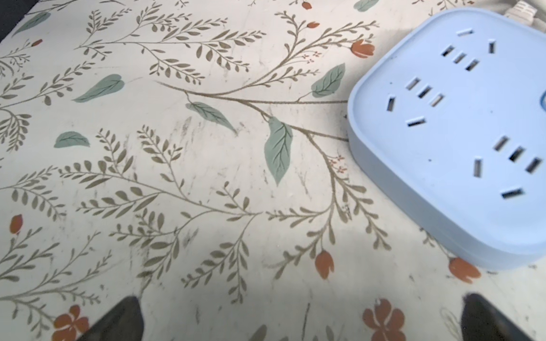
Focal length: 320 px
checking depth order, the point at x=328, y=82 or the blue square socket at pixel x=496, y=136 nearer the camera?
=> The blue square socket at pixel x=496, y=136.
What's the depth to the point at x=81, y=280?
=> 15.8 centimeters.
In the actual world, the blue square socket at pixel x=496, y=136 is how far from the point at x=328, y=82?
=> 9.6 centimeters.
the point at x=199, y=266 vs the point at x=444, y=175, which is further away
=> The point at x=199, y=266.
